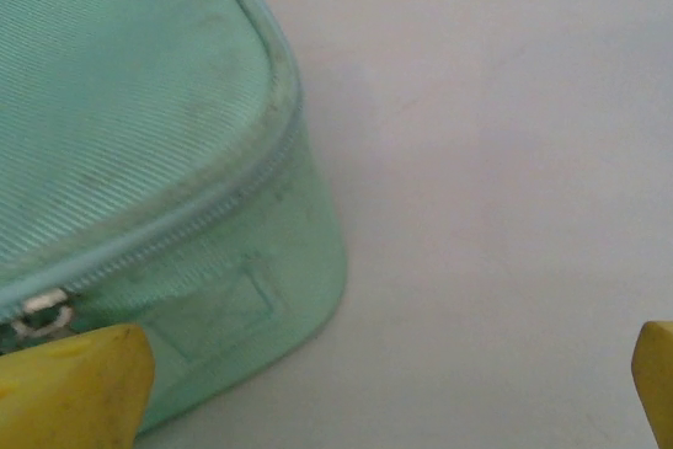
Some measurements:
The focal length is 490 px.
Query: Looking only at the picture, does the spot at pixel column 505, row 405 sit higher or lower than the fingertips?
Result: lower
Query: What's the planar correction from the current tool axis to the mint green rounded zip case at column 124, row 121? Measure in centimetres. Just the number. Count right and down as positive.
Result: [-7, -3]
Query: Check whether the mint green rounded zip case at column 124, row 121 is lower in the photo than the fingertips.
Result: no
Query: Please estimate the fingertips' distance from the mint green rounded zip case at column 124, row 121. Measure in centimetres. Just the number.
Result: 10
